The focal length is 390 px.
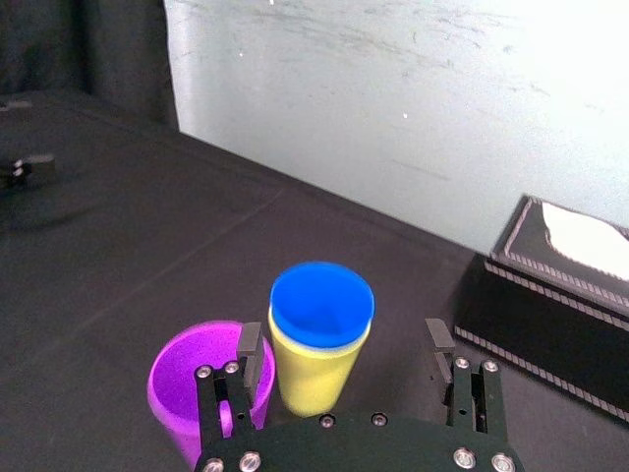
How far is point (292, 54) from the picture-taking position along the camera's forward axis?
2.511 ft

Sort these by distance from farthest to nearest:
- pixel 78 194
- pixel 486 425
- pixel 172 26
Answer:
pixel 172 26, pixel 78 194, pixel 486 425

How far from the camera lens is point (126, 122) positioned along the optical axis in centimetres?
65.8

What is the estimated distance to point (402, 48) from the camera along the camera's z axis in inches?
25.20

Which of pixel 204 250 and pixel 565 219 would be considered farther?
pixel 204 250

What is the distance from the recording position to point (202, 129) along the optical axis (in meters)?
1.02

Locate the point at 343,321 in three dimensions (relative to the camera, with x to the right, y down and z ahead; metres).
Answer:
(0.016, 0.051, 0.252)

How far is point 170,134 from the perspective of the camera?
63.6cm

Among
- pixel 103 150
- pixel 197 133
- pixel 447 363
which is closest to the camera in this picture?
pixel 447 363

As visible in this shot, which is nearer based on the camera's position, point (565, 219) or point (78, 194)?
point (565, 219)

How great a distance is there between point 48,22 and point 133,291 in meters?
0.65

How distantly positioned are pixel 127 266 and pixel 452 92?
545mm

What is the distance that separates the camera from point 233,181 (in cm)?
53.1

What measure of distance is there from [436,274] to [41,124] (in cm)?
64.7

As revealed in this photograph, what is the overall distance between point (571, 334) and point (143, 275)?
0.36m

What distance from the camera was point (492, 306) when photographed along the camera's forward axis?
0.30m

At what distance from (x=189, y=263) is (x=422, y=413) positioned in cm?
25.4

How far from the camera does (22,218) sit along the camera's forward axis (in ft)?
1.38

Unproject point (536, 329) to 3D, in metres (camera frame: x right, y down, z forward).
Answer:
(0.164, 0.066, 0.290)

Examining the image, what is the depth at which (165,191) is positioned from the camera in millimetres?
494

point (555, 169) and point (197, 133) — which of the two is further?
point (197, 133)

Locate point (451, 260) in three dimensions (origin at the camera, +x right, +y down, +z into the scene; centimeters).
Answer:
(14.9, 2.0, 43.3)

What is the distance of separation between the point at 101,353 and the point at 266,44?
700mm
